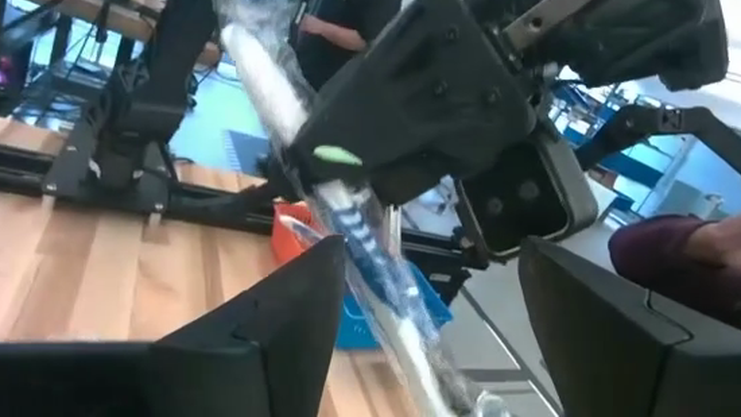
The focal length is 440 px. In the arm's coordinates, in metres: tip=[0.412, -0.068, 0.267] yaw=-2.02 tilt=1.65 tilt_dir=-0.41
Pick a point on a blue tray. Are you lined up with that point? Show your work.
Blue tray: pixel (357, 338)
Spot straight below the gripper: (406, 323)
Offset right in the picture ≈ 0.043 m (measured parallel to the ground, though from here the point appears left of the landing spot)
Offset up in the picture ≈ 0.318 m (measured parallel to the ground, though from here the point appears below the landing spot)
Picture right, in the arm's axes = (cos(yaw), sin(yaw)) = (cos(-2.02), sin(-2.02)) = (-0.434, -0.901)
Picture up, in the arm's axes = (-sin(yaw), cos(yaw)) = (0.901, -0.434)
Move = offset right × picture right + offset up × picture up = 0.043 × (-0.434, -0.901) + 0.318 × (0.901, -0.434) = (0.268, -0.177) m
New position = tip + move = (0.412, -0.068) + (0.268, -0.177) = (0.680, -0.245) m
Length of the move = √(0.268² + (-0.177)²) = 0.321 m
Lined up (within 0.02 m)? 0.321 ≥ 0.02, so no
